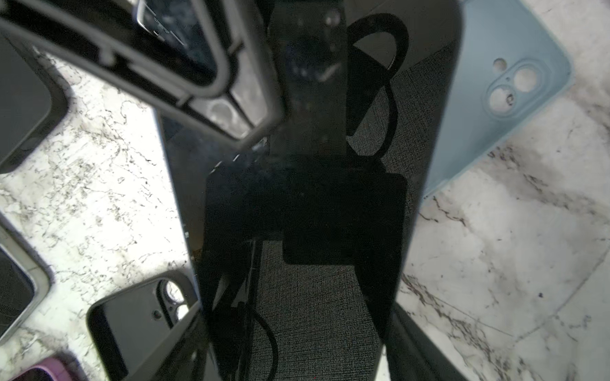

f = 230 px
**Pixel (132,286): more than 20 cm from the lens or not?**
no

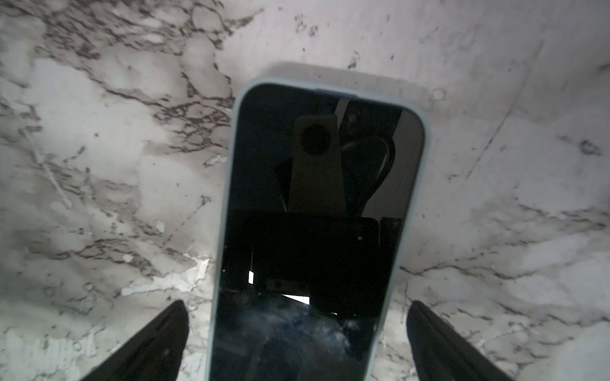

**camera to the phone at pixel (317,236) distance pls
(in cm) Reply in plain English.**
The phone at pixel (317,236) sits 9.8 cm from the camera.

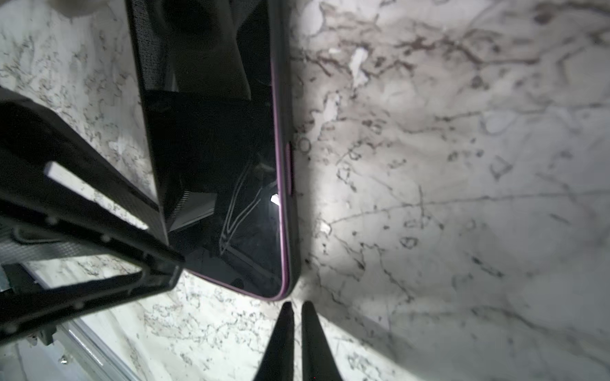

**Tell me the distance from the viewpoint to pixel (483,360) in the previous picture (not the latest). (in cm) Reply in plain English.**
Measured from the camera, pixel (483,360) in the previous picture (not the latest) is 6.6 cm away.

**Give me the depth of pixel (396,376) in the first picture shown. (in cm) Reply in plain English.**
From the lens, pixel (396,376) in the first picture shown is about 8.7 cm away.

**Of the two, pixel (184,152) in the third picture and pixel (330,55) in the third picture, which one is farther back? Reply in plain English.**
Comparing how far pixel (184,152) in the third picture and pixel (330,55) in the third picture are from the camera, the farther is pixel (184,152) in the third picture.

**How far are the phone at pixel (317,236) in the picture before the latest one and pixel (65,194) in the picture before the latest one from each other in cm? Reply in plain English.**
A straight line from the phone at pixel (317,236) in the picture before the latest one to pixel (65,194) in the picture before the latest one would be 11.9 cm long.

